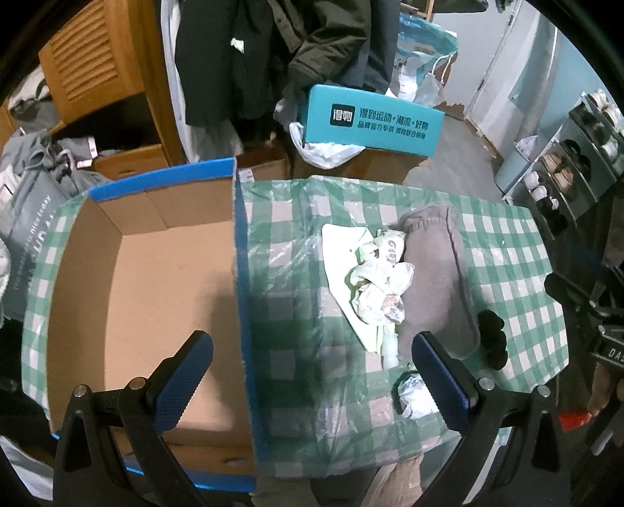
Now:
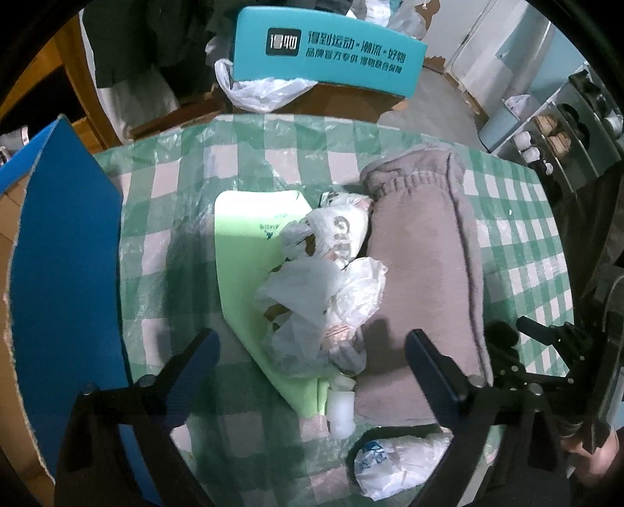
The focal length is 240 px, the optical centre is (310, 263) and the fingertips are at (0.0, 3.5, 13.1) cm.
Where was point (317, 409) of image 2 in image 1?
[376, 347]
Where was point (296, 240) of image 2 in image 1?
[369, 251]
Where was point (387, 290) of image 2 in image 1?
[414, 278]
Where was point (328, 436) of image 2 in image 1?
[381, 369]
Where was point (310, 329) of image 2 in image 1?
[379, 292]
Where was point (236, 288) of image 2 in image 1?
[335, 276]
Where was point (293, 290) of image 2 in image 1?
[371, 272]
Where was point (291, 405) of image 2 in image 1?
[362, 343]
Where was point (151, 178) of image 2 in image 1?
[270, 209]
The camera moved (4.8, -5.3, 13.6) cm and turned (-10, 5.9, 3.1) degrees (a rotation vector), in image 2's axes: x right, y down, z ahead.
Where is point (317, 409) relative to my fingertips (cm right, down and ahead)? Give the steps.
Same point in image 1: (376, 347)
Lens distortion: too large to triangulate
Depth by eye: about 14.5 cm
Right of the camera: about 0.5 cm
Down from the camera: about 10.2 cm
From the fingertips = (right, down, depth) - fingertips = (0.5, 10.2, 14.5) - (0.0, 3.5, 13.1) = (0.5, 6.7, 1.4) cm
Would closing now pinch that exact spot? no
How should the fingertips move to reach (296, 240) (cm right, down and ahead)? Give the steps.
Same point in image 1: (369, 251)
Lens distortion: small
Without the rotation = (369, 251) rotated by (10, -5.9, -3.1) degrees = (343, 206)
Disparity in x = 343 - 296 = 47 px
Pixels from centre = 343 - 310 = 33 px
Depth = (focal length * move right - pixels from centre * move ahead) / disparity = (240 * 4.8 - 33 * 13.6) / 47 = (1152 - 448.8) / 47 = 703.2 / 47 = 15.0 cm
Right of the camera = (x - centre x) * depth / focal length = (296 - 310) * 15.0 / 240 = -0.9 cm
Down from the camera = (y - centre y) * depth / focal length = (240 - 263) * 15.0 / 240 = -1.4 cm
From the fingertips = (right, down, depth) - fingertips = (-0.9, -1.4, 15.0) - (0.0, 3.5, 13.1) = (-0.9, -4.9, 1.9) cm
Would closing now pinch that exact spot? no
